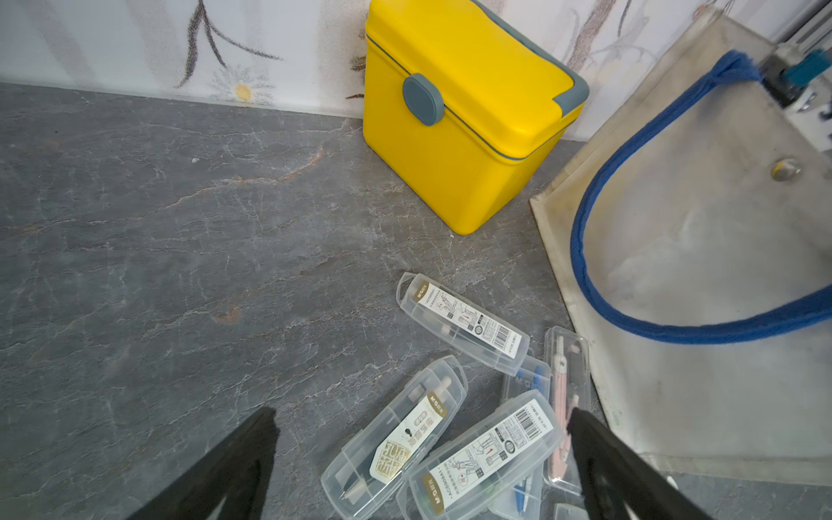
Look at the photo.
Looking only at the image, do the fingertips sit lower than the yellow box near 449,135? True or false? true
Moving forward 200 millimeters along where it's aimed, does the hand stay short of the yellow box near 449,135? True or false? true
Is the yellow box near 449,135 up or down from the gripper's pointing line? up
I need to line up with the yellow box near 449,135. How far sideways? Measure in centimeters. right: 2.6 centimeters
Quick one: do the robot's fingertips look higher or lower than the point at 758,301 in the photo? lower
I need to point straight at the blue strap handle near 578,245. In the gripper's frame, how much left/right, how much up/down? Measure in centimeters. right: 14.9 centimeters, down: 2.9 centimeters
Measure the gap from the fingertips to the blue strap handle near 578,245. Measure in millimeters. approx. 244 millimeters
